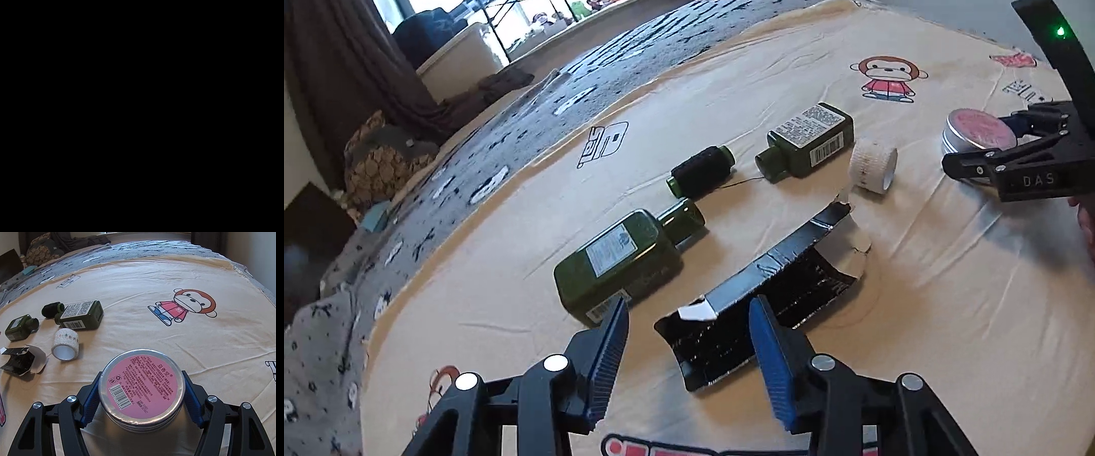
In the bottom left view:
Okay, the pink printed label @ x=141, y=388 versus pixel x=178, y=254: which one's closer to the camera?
pink printed label @ x=141, y=388
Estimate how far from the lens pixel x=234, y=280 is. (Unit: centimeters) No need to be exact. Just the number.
25
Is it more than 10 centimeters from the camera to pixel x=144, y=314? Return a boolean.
True
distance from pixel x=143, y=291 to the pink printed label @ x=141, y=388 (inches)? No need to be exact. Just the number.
8
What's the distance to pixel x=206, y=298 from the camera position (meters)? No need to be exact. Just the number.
0.20
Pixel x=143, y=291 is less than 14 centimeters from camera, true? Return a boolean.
False
